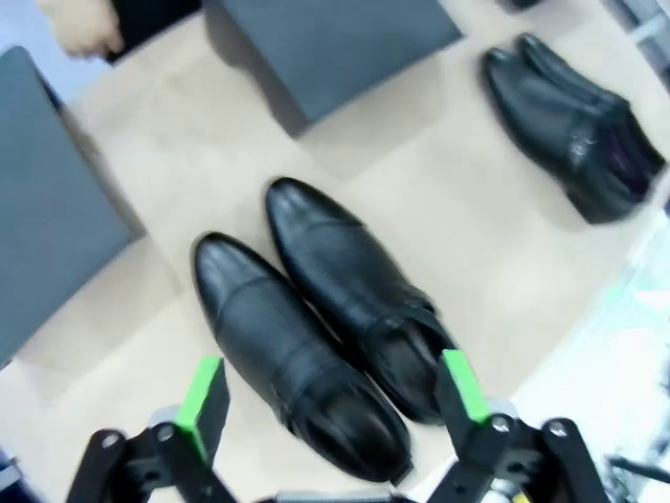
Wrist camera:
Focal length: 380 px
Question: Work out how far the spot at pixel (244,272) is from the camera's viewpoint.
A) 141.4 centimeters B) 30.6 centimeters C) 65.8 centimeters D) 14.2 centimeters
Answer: B

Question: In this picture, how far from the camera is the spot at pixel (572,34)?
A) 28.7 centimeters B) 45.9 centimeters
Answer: B

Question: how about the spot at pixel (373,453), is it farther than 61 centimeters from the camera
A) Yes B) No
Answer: B

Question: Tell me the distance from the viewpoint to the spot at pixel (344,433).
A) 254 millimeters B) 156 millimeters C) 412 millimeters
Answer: A

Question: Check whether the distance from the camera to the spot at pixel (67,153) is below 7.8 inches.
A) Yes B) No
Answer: B

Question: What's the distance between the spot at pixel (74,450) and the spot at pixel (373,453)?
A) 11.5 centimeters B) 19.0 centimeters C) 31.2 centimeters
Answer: C

